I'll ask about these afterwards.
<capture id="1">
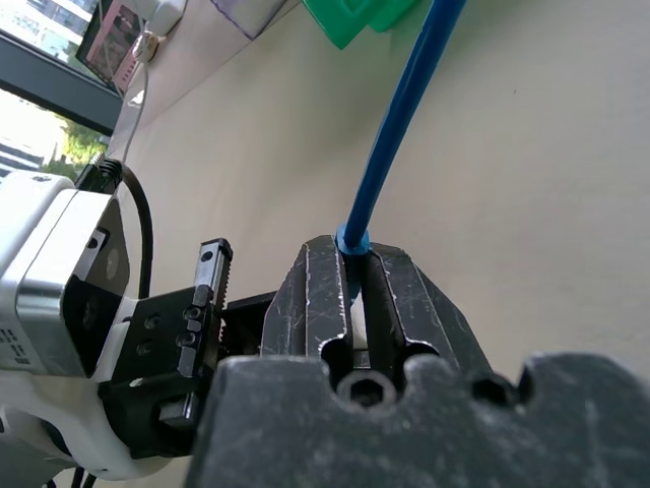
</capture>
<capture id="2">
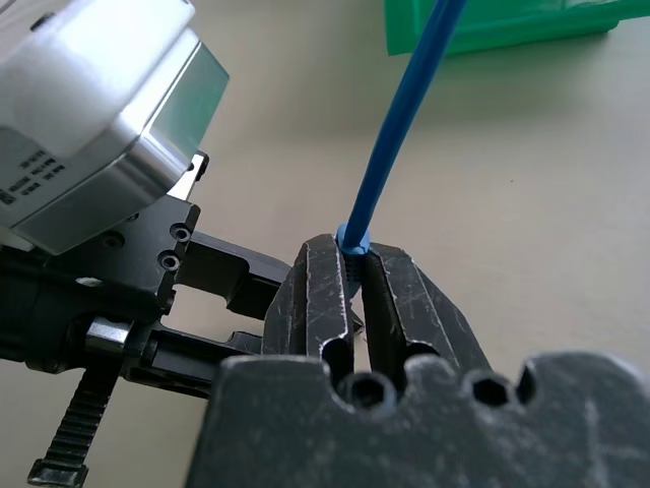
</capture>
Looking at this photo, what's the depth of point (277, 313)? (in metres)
Looks like 0.071 metres.
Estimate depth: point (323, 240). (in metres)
It's roughly 0.094 metres from the lens.
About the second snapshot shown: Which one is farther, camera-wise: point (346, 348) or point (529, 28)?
Point (529, 28).
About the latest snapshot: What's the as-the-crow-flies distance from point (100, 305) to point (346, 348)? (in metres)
Best guess: 0.069 metres.
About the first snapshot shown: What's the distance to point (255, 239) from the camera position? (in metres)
Around 0.236 metres.
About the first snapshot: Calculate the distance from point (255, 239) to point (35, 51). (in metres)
Roughly 0.925 metres in a straight line.
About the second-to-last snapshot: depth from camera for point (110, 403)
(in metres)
I'd say 0.123 metres.
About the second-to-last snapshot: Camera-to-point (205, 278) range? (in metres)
Its depth is about 0.154 metres.
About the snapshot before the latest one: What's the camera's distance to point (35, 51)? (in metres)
The camera is 0.842 metres from point (35, 51).
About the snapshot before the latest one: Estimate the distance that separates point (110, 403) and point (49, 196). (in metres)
Somewhere around 0.065 metres.
